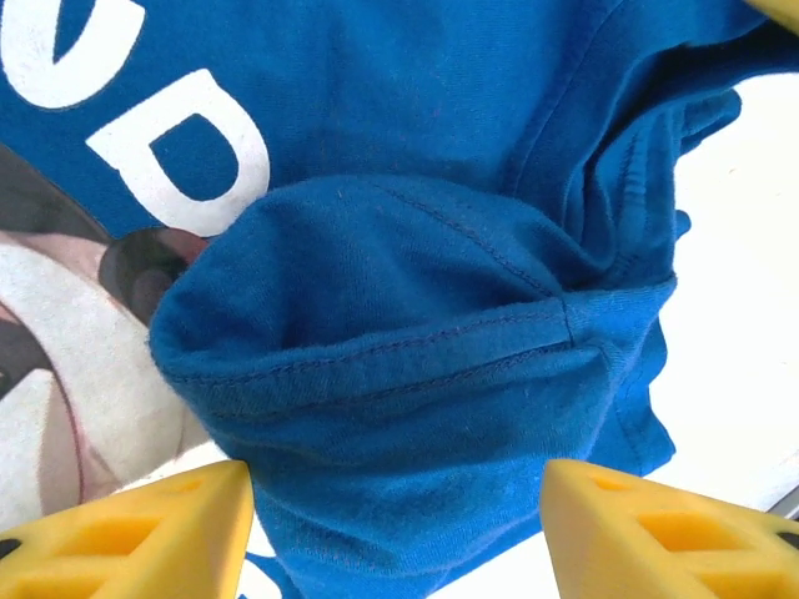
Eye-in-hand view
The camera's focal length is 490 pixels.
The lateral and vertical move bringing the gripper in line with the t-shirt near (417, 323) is 4 mm to the right and 24 mm up.
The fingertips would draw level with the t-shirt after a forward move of 21 mm.
